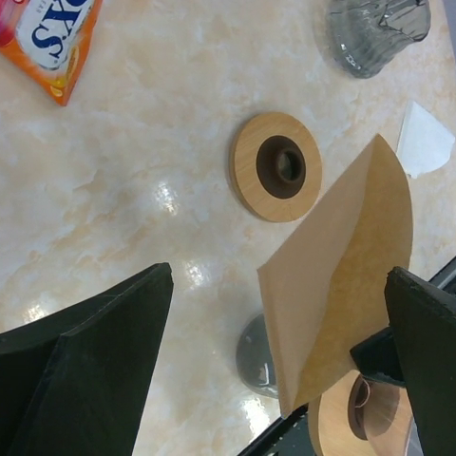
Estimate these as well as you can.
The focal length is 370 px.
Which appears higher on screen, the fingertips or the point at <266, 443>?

The fingertips are higher in the 2D image.

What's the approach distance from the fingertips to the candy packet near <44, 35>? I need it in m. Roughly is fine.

Estimated 0.17 metres.

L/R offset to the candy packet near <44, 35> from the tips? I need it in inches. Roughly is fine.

My estimate is 6 inches left.

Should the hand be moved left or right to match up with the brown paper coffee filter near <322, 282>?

It's right for the brown paper coffee filter near <322, 282>.

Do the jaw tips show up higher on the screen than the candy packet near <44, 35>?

No.

